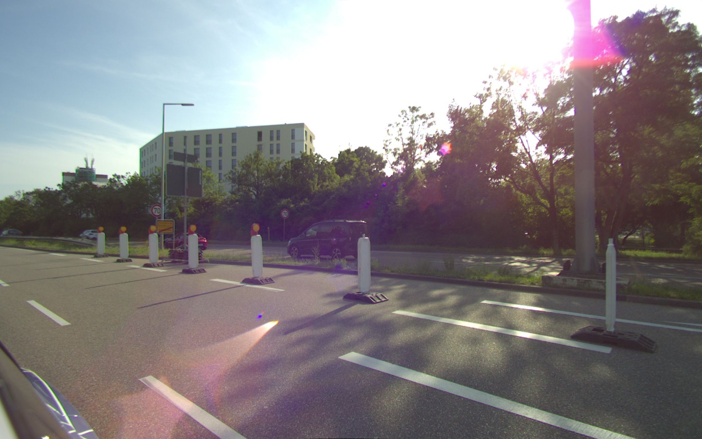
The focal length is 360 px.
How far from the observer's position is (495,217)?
27.4 metres

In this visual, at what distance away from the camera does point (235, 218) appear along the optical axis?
3629 cm

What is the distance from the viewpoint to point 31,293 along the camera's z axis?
846cm

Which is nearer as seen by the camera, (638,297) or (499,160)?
(638,297)

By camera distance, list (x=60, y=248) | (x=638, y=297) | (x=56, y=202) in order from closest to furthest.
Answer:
(x=638, y=297)
(x=60, y=248)
(x=56, y=202)

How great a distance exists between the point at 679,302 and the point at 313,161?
37.3 metres

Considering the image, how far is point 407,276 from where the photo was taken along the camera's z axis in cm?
960

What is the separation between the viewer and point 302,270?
1182cm

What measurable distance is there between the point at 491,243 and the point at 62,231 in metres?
82.6

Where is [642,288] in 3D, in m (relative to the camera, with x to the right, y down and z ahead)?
(5.59, 1.27, 6.86)

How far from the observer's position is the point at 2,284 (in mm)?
9899

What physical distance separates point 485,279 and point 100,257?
59.2ft

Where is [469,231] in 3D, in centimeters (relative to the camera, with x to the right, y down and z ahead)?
(934, 92, 2754)

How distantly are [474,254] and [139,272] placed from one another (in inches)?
633

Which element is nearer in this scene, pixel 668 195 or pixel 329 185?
pixel 668 195

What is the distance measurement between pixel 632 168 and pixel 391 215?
1480 centimetres

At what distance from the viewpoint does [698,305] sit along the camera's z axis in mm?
6086

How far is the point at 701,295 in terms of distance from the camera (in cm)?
650

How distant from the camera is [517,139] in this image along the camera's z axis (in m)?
25.2

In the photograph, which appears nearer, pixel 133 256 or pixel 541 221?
pixel 133 256

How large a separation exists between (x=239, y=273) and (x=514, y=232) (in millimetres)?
22962

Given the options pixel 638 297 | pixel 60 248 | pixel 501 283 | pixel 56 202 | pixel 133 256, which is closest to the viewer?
pixel 638 297

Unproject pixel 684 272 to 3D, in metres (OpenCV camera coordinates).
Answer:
(11.34, 1.77, 12.22)
